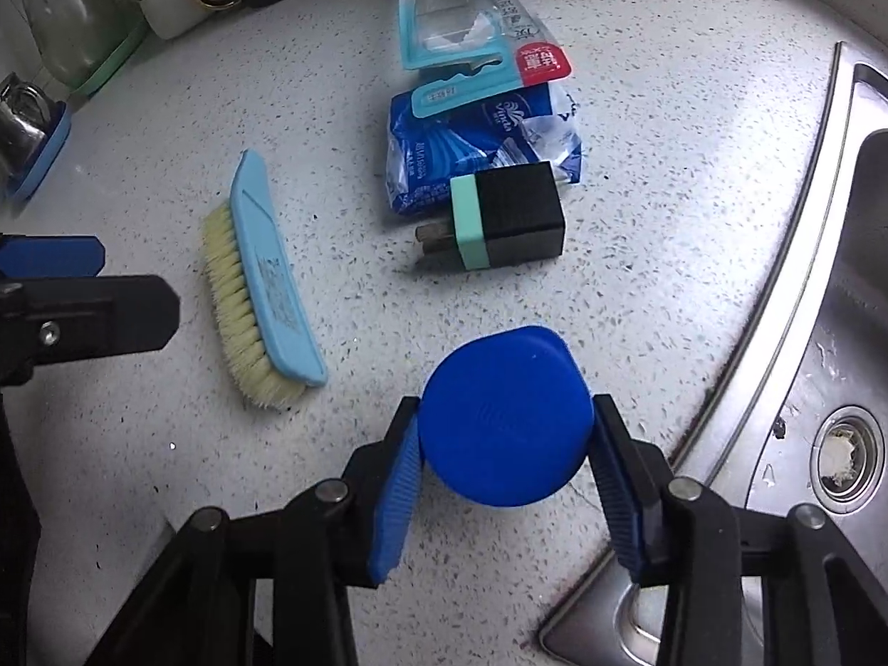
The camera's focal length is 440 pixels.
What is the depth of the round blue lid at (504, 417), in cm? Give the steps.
True size ~ 4.4 cm
Edges: (483, 337), (528, 504)
Apparent size = sqrt((528 - 483)**2 + (504 - 337)**2) = 173 px
Depth = focal length * true size / apparent size = 440 * 4.4 / 173 = 11.2 cm
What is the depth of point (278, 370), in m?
0.132
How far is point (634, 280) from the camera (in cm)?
16.9
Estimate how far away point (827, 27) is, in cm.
23.1
